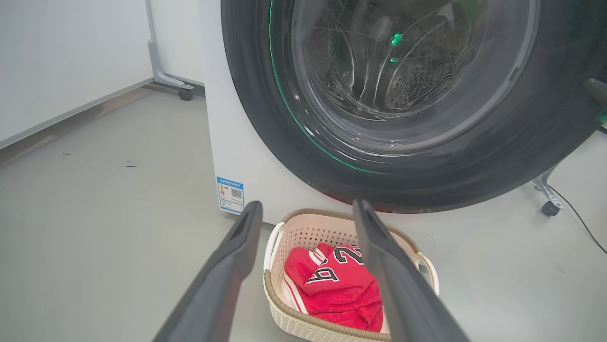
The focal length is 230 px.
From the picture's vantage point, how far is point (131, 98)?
0.93 metres

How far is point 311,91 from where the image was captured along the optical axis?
1.208ft

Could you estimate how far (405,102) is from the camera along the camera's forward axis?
35.8 cm

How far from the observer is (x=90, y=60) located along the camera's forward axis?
0.78 m

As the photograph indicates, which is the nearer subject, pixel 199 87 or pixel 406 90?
pixel 406 90

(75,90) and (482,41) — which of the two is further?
(75,90)

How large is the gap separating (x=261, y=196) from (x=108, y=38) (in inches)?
34.08

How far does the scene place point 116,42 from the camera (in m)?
0.84

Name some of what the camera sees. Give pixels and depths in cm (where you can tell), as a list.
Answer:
- washing machine door (498, 156)
- caster (550, 207)
- wheeled stand leg (182, 90): 103.7 cm
- basket (282, 307)

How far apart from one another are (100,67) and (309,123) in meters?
0.91

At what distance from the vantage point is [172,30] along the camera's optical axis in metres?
0.93

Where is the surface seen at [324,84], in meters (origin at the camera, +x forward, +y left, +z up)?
(0.365, -0.032, 0.124)

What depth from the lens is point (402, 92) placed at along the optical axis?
350mm

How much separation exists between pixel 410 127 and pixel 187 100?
37.10 inches

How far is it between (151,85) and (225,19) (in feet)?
2.97

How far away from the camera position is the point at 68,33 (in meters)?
0.68

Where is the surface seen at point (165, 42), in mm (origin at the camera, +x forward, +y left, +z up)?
(964, 585, 515)
